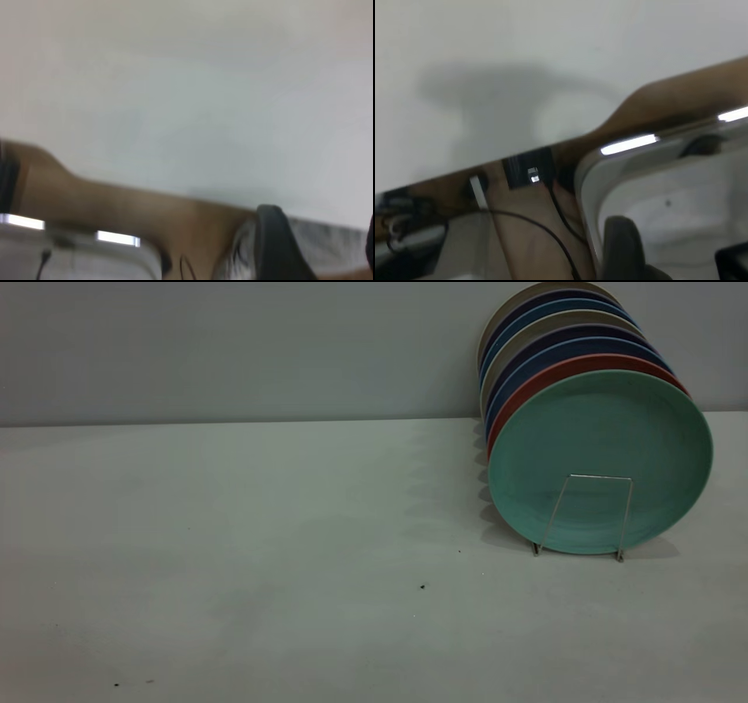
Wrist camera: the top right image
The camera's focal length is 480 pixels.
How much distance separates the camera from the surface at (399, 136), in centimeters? 35.9 cm
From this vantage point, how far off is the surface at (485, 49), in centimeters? 35.6 cm
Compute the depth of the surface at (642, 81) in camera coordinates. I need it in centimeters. 37.4 cm
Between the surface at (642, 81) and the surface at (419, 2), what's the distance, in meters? 0.175 m
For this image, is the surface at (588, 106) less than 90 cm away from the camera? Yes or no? yes
